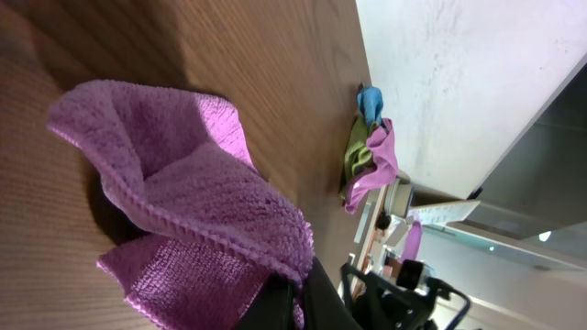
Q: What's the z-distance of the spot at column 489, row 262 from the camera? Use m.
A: Approximately 2.86 m.
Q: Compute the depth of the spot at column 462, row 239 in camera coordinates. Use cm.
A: Around 269 cm.
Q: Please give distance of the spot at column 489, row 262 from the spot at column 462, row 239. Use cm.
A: 48 cm or so.
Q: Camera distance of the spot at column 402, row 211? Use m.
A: Approximately 1.44 m.
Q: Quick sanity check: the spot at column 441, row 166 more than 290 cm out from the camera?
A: no
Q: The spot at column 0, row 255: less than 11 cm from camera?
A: no
